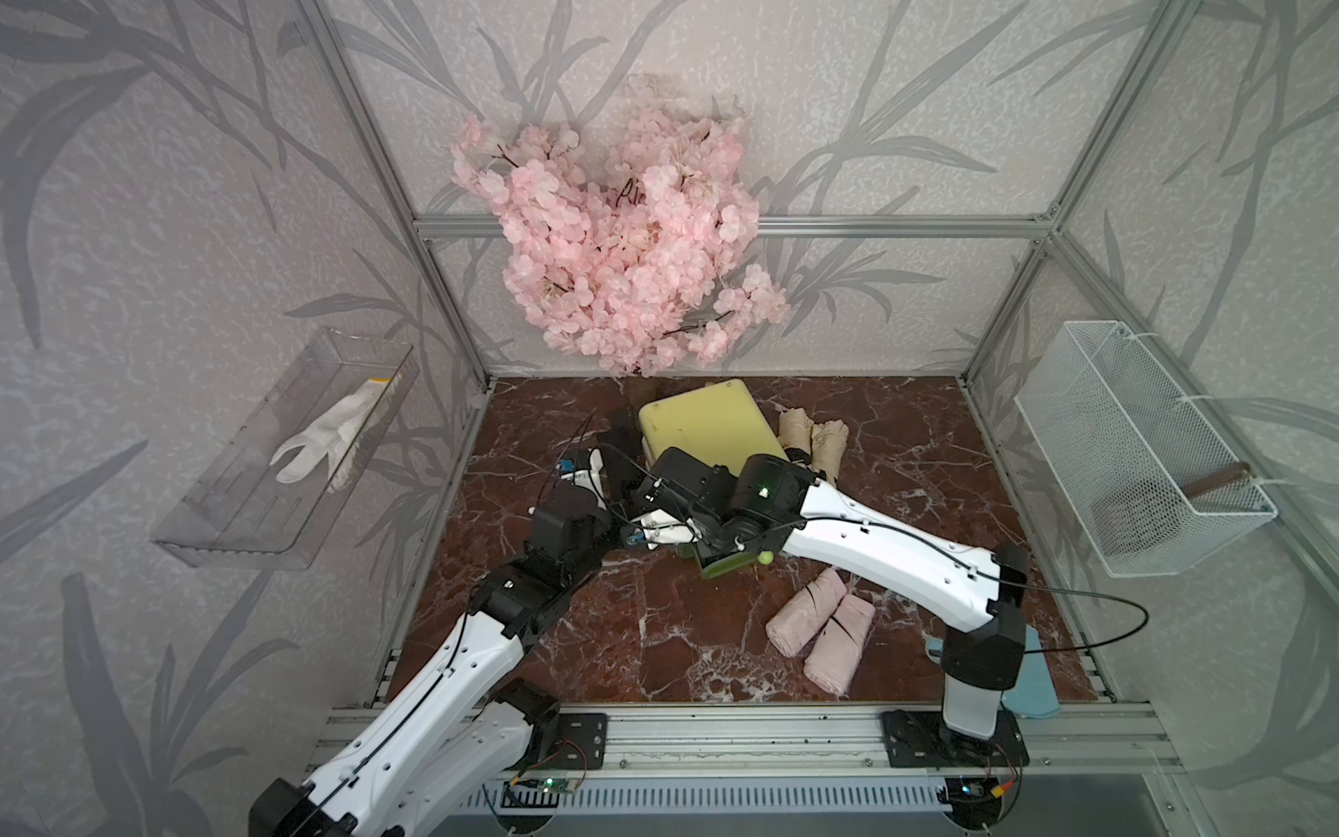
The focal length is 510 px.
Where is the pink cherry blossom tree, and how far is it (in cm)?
(638, 245), 71.5 cm
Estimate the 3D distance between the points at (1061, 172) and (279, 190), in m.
1.226
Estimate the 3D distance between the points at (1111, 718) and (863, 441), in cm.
59.2
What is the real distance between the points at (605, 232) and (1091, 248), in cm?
83.8
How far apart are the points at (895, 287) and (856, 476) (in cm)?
41.5
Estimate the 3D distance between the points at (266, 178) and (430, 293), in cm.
38.6
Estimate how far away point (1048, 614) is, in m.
0.873
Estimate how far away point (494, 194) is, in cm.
60.3
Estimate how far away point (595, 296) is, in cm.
72.5
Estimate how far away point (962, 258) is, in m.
1.043
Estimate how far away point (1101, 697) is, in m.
0.804
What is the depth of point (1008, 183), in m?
0.923
